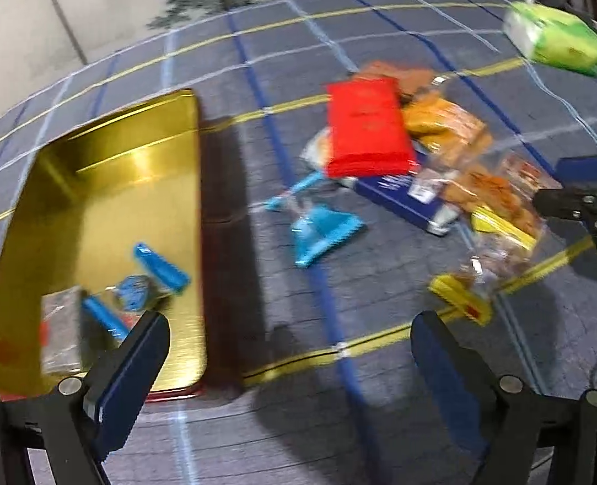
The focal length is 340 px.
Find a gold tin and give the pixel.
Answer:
(187, 156)

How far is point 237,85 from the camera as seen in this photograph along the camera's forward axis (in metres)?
0.327

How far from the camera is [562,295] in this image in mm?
170

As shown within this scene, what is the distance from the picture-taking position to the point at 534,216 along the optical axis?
182 millimetres

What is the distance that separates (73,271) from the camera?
228 mm

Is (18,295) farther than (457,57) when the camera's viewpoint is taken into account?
No

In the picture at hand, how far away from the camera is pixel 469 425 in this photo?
0.064 meters

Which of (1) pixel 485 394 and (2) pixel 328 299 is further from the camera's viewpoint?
(2) pixel 328 299

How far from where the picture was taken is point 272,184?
9.62 inches

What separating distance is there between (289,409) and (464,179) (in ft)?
0.550

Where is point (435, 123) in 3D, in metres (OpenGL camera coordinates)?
(0.102, 0.087, -0.225)

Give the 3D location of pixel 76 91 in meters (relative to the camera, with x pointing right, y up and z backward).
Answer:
(-0.346, 0.231, -0.408)

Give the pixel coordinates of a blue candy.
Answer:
(325, 230)

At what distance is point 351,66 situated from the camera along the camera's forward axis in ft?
1.054

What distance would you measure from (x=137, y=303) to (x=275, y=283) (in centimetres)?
8.6

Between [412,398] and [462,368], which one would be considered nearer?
[462,368]

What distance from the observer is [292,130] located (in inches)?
10.81

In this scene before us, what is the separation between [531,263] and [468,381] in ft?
0.522

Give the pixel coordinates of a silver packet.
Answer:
(62, 332)

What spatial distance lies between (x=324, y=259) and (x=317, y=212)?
0.030 meters
